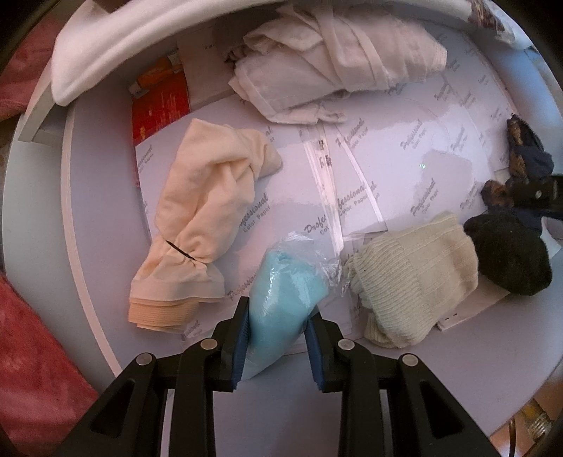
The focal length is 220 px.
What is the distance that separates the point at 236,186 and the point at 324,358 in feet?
0.317

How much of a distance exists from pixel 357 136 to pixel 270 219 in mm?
89

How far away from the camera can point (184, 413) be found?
0.041 meters

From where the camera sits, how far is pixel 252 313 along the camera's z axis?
9.9 centimetres

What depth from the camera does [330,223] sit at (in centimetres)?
14.4

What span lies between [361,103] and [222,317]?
202mm

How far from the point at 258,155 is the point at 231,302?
0.108 metres

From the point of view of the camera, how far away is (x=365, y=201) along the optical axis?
0.458ft

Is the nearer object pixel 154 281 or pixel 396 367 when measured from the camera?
pixel 396 367

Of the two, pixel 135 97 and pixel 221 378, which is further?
pixel 135 97

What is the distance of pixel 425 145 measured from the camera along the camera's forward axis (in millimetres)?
128

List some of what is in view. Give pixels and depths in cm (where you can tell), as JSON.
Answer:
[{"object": "clear plastic bag", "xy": [285, 299]}, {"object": "red packet", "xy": [160, 109], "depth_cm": 15.0}, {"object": "black knit ball", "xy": [510, 260]}]

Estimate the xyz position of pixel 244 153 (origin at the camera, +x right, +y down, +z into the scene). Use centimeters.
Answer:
(-1.9, -5.0, 11.4)

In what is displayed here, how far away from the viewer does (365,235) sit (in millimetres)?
141

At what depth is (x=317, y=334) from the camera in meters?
0.084

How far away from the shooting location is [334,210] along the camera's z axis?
143 mm

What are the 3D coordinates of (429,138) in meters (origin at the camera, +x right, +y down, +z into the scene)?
(0.121, -0.082, 0.127)

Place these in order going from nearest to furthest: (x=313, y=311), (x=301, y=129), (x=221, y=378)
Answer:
1. (x=221, y=378)
2. (x=313, y=311)
3. (x=301, y=129)
